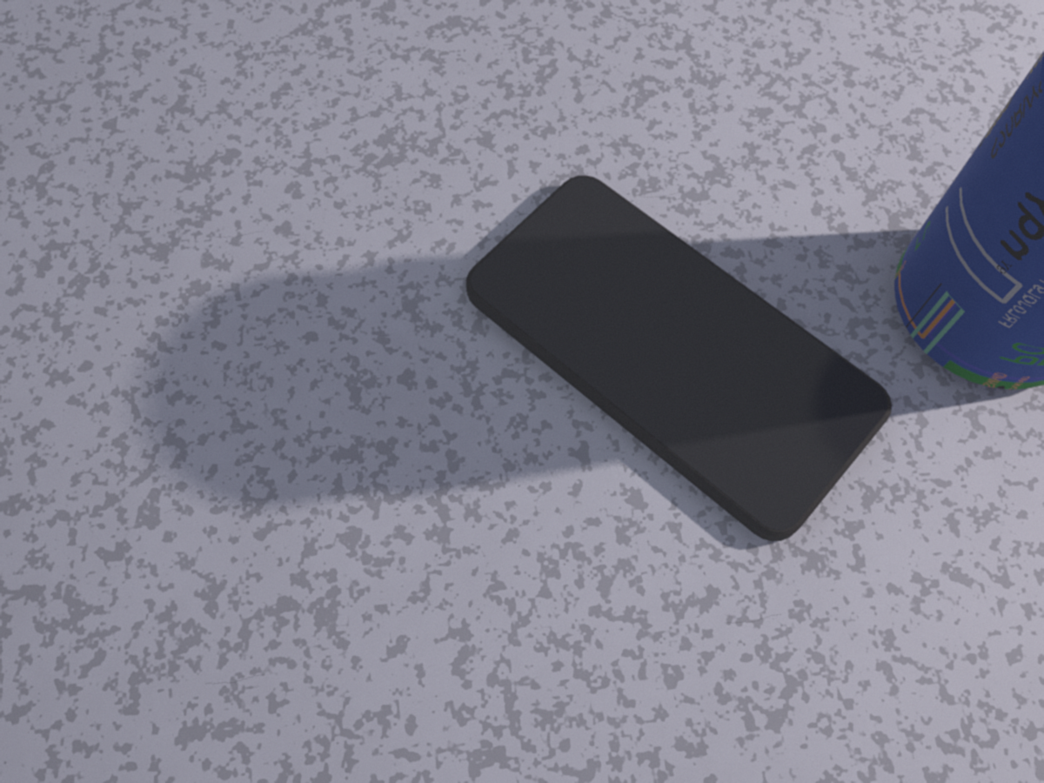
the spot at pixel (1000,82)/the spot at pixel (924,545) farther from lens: spot at pixel (1000,82)
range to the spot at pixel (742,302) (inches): 13.4
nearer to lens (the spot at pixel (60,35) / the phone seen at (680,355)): phone seen at (680,355)
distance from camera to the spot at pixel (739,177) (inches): 14.7
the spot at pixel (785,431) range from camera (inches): 12.6
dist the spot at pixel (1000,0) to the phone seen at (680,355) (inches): 9.2
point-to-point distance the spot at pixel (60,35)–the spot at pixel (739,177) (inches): 11.4
